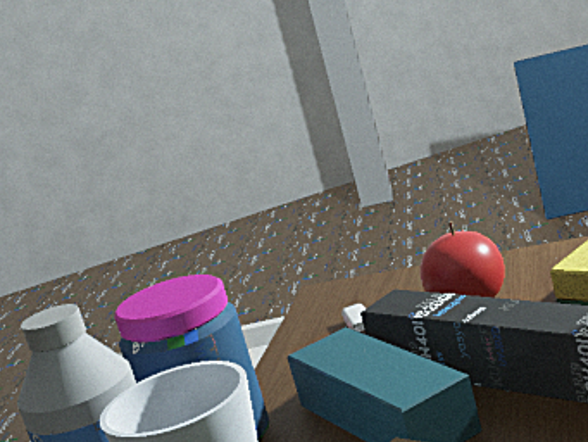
> Give me the depth of the box near <528, 346>. No need to be exact. Say it as you would aloud.
Sixty centimetres.
> Identify the one closer to the camera: the point at <440, 399> or the point at <573, 125>.
The point at <440, 399>.
> What's the distance from my viewpoint to the point at <387, 391>? No need to be exact. Say it as you would aloud.
Fifty-eight centimetres.
> From the camera, how far is the point at <502, 366>? No need to be exact. Say it as you would aloud.
Sixty-two centimetres.
> Let me know the depth of the point at <540, 69>. No need to be exact. Say it as you would aloud.
Two hundred sixty-eight centimetres.
> Using depth, how far is the point at <440, 399> from the box near <528, 346>? No need to be exact. Say it as you would aloud.
Seven centimetres.
